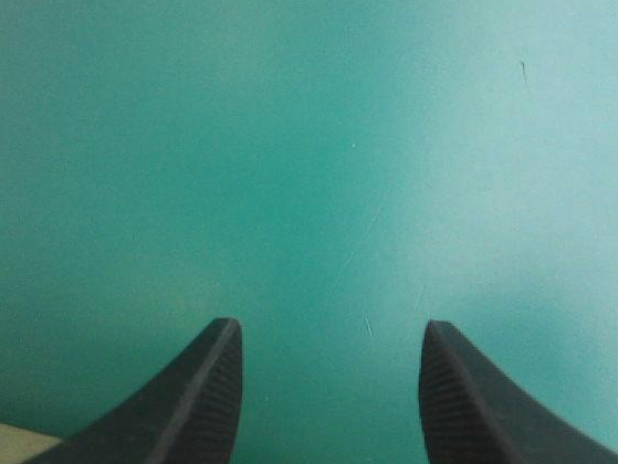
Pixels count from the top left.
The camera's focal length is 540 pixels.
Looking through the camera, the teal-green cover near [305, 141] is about 12.4 in away.
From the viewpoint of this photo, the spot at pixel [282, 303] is 12.2 in away.
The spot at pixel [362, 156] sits 11.9 in from the camera.
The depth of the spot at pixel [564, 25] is 10.5 in.
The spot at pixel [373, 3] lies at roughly 12.1 in from the camera.
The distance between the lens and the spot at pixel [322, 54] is 12.5 in.
